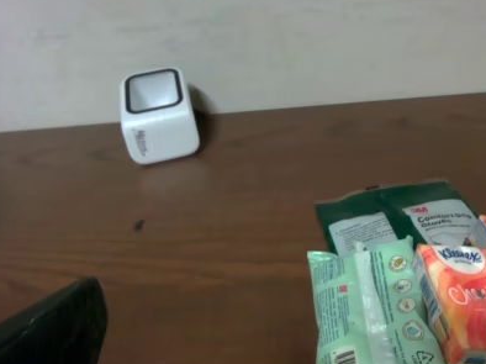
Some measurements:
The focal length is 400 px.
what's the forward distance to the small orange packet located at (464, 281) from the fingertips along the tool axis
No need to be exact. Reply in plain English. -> The small orange packet located at (464, 281): 12cm.
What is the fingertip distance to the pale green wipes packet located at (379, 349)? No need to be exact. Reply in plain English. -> It's 16cm.
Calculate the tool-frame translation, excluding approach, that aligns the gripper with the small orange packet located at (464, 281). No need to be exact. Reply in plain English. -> You'd move 10cm to the right and 10cm down.
